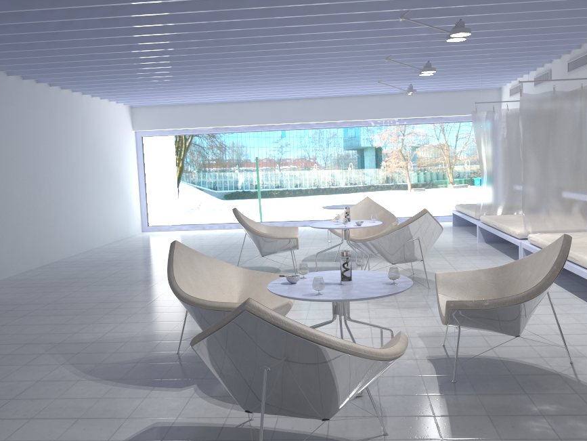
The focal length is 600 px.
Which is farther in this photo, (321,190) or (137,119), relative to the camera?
(321,190)

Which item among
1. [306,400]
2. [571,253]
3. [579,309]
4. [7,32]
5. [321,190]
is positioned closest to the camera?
[306,400]

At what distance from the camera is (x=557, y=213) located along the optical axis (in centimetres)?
629

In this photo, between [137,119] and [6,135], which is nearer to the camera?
[6,135]

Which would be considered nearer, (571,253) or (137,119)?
(571,253)

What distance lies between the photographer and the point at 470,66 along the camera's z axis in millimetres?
8325

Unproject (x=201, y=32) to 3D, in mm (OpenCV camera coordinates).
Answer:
(-891, -1815, 5848)

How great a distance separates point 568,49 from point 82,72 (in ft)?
19.4

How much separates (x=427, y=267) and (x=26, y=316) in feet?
13.6

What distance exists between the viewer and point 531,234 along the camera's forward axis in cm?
613

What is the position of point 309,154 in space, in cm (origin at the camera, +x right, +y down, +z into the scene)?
(34, -146, 1324)

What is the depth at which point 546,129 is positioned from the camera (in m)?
6.23

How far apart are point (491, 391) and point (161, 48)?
4.78 meters

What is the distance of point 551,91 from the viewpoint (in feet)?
20.3

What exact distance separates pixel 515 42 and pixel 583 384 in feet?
15.0

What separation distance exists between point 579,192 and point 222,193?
8590 mm

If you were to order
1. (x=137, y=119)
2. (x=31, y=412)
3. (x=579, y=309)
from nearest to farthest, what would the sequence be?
(x=31, y=412), (x=579, y=309), (x=137, y=119)

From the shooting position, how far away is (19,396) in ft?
11.0

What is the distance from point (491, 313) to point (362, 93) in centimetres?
827

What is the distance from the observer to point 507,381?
3230 mm

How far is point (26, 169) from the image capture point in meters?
7.88

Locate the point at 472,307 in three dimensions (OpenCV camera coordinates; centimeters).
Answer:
(92, 45, 308)

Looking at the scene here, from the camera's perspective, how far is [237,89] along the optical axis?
9.70 m
